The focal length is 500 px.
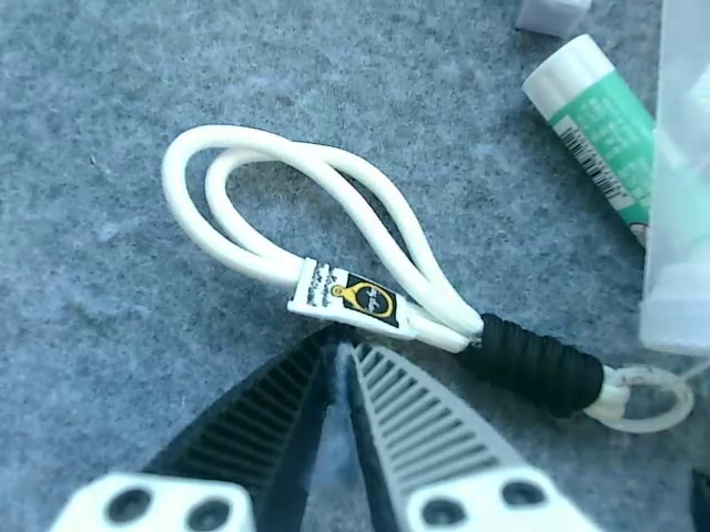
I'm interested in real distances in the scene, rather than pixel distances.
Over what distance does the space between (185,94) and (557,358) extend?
13.7 cm

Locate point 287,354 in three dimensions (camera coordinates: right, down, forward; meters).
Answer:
(-0.015, 0.022, 0.123)

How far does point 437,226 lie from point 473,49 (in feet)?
0.18

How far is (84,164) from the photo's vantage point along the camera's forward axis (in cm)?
16.7

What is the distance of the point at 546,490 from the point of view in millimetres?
76

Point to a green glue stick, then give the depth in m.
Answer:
(594, 128), 0.141 m

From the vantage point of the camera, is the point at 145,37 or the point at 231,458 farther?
the point at 145,37

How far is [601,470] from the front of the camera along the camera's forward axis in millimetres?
137

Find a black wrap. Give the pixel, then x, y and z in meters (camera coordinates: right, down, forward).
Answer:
(534, 355), at (0.051, 0.026, 0.139)

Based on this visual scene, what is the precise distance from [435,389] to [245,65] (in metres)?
0.11

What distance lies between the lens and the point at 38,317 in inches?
6.39

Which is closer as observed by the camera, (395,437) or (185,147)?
(395,437)

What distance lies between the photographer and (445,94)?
0.495ft

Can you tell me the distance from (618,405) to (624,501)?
0.03 metres

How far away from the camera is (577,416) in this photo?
0.14 m

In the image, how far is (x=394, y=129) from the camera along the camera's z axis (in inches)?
5.89

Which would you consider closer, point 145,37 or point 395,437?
point 395,437

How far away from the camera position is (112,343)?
16.1cm

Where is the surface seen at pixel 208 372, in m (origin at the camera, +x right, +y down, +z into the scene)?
(-0.045, 0.035, 0.159)
